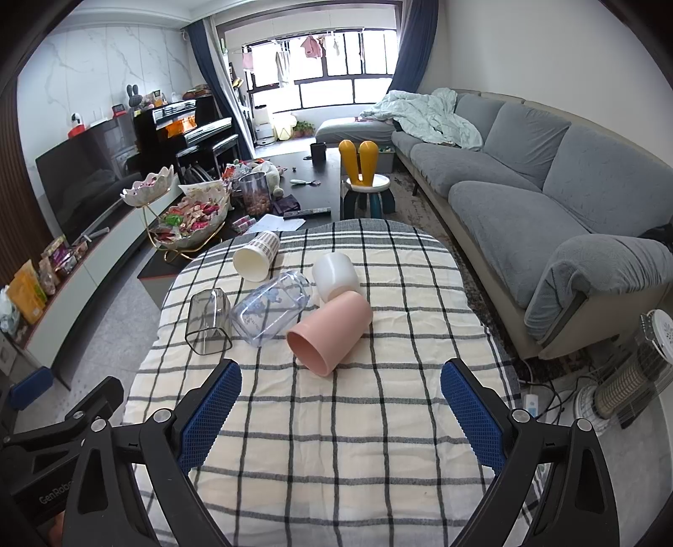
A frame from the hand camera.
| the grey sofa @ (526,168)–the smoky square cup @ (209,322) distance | 1662 mm |
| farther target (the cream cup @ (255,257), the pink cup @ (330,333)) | the cream cup |
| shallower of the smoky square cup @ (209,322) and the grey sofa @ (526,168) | the smoky square cup |
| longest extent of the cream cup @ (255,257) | 99 mm |
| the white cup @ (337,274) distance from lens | 384 mm |
